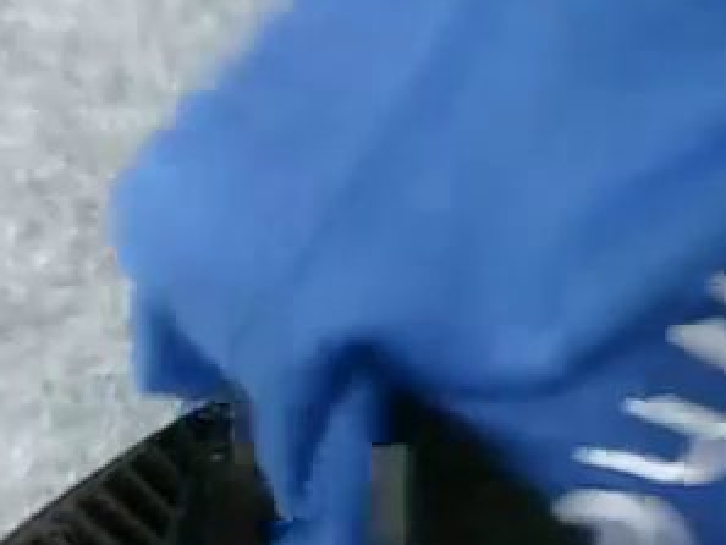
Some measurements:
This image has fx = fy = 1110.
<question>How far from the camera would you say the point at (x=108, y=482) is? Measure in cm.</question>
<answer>10.9 cm</answer>
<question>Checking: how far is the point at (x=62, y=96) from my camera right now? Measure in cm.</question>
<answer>10.8 cm</answer>
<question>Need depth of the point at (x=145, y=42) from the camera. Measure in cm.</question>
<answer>10.7 cm</answer>
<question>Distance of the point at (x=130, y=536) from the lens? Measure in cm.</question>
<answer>10.2 cm</answer>
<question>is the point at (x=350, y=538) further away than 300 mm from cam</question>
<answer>No</answer>
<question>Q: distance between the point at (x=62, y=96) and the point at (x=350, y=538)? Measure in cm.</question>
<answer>5.2 cm</answer>
